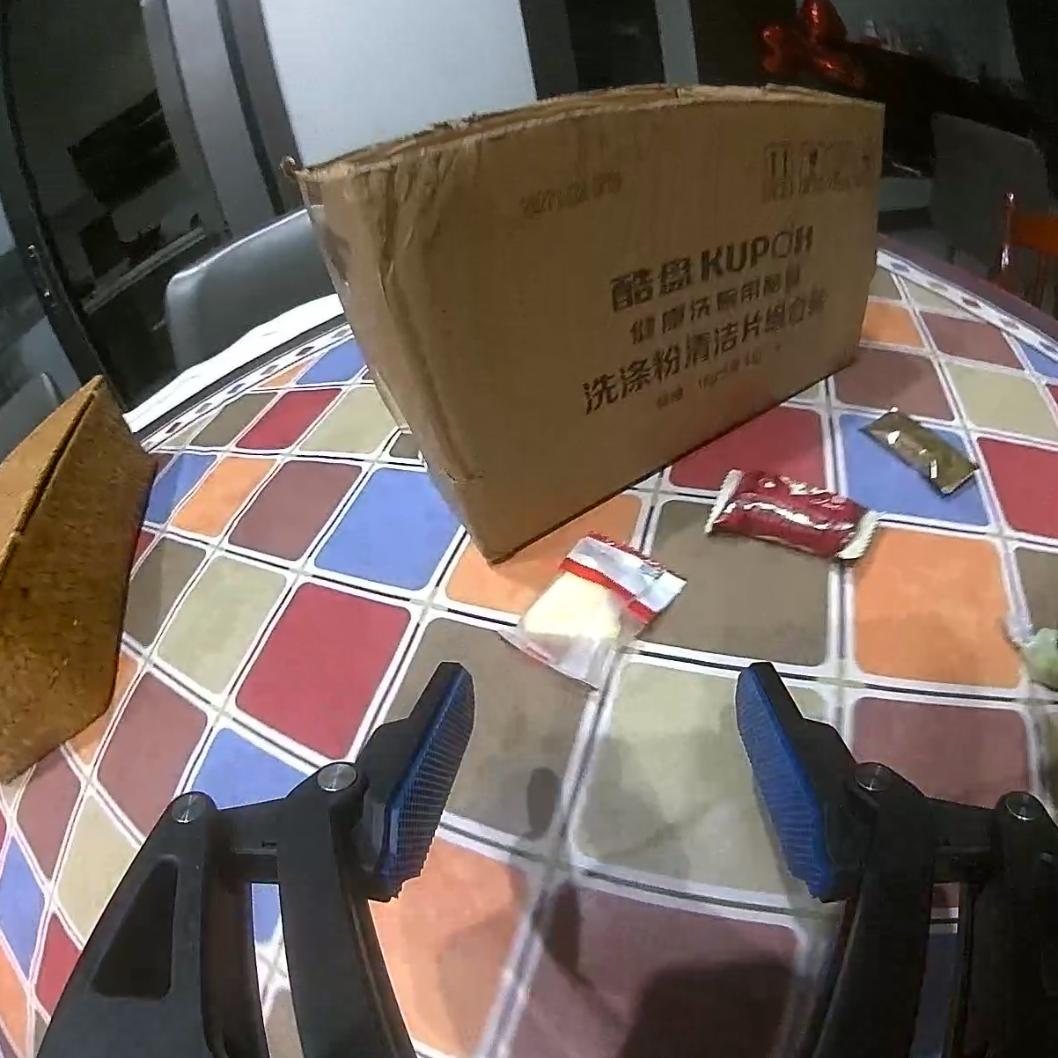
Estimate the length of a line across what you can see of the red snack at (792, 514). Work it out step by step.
Real size ≈ 2.4 cm
Edges: (786, 546), (799, 483)
Size in the image = sqrt((799 - 786)^2 + (546 - 483)^2) = 64 px
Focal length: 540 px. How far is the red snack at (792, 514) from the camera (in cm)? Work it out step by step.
Distance = focal length * real size / size in the image = 540 * 2.4 / 64 = 20.2 cm
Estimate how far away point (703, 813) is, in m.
0.14
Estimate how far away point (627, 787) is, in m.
0.15
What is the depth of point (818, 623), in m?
0.17
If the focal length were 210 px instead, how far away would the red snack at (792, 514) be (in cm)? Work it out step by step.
Distance = focal length * real size / size in the image = 210 * 2.4 / 64 = 7.9 cm
